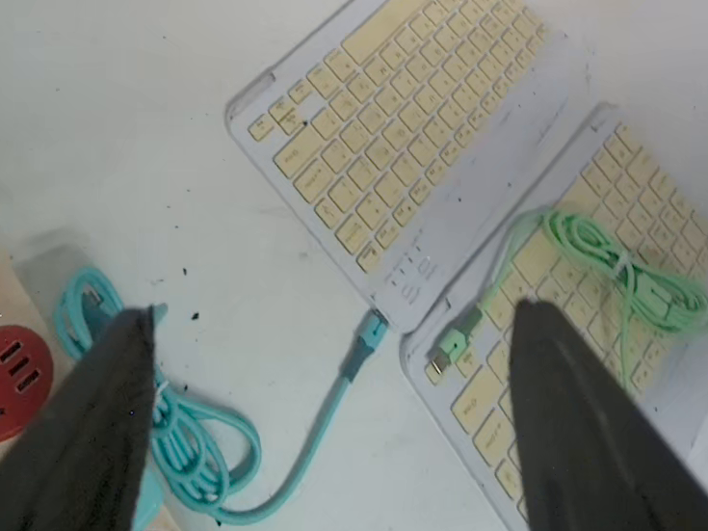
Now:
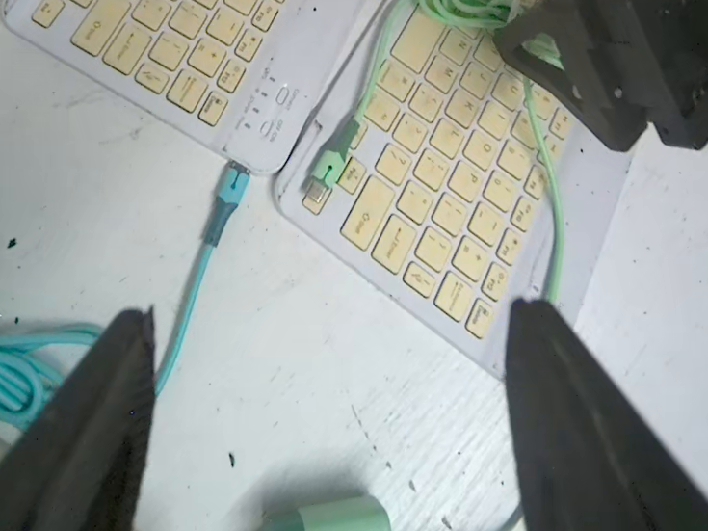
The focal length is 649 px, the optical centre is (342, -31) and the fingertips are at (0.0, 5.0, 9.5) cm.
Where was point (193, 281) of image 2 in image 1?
[328, 408]
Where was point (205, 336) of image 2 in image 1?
[328, 464]
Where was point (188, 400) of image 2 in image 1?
[303, 517]
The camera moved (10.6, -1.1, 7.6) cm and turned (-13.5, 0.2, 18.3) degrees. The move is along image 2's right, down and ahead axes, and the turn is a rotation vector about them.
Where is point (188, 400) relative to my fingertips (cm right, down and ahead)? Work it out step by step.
Same point in image 1: (303, 517)
Lens distortion: small
Without the rotation = (303, 517) rotated by (13.5, -0.2, -18.3) degrees = (433, 285)
Shift in x = 433 - 188 = 245 px
Pixels from centre = 433 - 342 = 91 px
Depth = (focal length × move right - pixels from centre × move ahead) / shift = (649 × 10.6 - 91 × 7.6) / 245 = (6879.4 - 691.6) / 245 = 6187.8 / 245 = 25.3 cm
Right of the camera ≈ -6.0 cm
Down from the camera ≈ 15.7 cm
From the fingertips = (right, down, depth) - fingertips = (-6.0, 15.7, 25.3) - (0.0, 5.0, 9.5) = (-6.0, 10.7, 15.8) cm
Between the fingers? no
